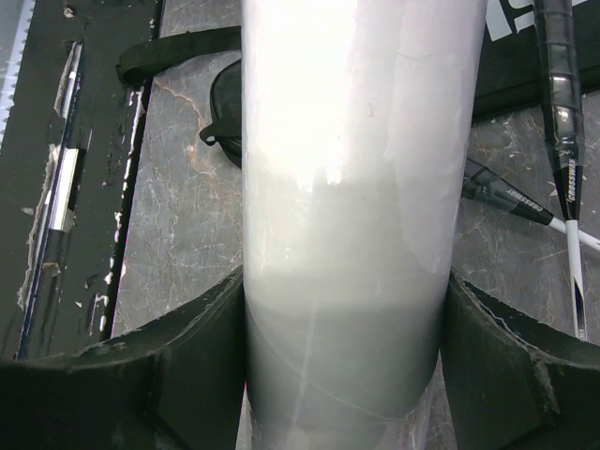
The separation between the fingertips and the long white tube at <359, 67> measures 3 in.
